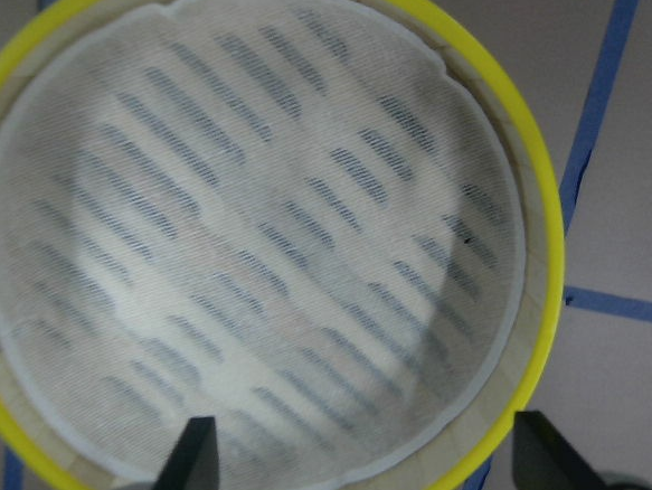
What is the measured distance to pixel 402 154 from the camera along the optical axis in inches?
8.17

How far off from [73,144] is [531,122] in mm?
171

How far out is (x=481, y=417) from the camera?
21.9cm

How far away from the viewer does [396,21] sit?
7.30 inches

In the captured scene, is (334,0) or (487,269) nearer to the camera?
(334,0)

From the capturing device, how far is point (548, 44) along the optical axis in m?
0.216

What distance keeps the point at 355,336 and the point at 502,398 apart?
0.066 meters

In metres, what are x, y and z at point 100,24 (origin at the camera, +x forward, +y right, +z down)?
(0.177, -0.078, -0.077)

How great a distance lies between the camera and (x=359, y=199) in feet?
0.695

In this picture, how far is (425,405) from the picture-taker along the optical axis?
23.5 cm

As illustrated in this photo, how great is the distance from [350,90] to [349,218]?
51 mm

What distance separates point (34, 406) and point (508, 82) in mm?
218

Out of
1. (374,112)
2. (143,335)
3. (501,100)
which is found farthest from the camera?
(143,335)

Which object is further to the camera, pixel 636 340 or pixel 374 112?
pixel 636 340

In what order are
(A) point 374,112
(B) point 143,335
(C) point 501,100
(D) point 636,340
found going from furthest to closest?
1. (D) point 636,340
2. (B) point 143,335
3. (A) point 374,112
4. (C) point 501,100

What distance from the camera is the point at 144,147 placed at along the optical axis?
0.202 m

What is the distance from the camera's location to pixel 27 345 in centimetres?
20.9

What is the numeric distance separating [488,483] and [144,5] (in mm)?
272

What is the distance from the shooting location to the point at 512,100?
0.178m

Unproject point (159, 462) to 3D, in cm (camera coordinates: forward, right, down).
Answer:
(22.6, -7.2, 9.4)

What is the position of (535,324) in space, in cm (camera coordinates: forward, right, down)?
(20.5, 8.3, 3.2)

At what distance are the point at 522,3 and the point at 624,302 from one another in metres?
0.148

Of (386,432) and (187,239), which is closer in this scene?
(187,239)
